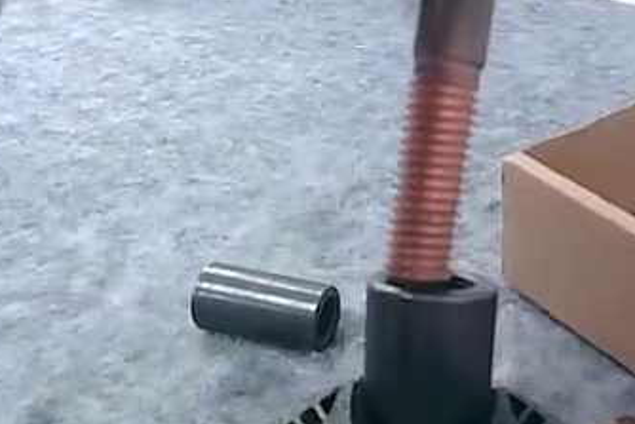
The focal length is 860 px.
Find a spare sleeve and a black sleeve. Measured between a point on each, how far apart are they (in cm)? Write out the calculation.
Spare sleeve: at (269, 305), depth: about 20.6 cm
Black sleeve: at (430, 367), depth: about 11.4 cm
Offset across the image: about 4.0 cm
Depth offset = 20.6 - 11.4 = 9.2 cm
Distance = sqrt(offset across the image^2 + depth offset^2) = sqrt(4.0^2 + 9.2^2) = 10.0 cm
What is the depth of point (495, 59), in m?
0.373
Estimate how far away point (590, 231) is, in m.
0.198
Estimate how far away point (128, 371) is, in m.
0.205
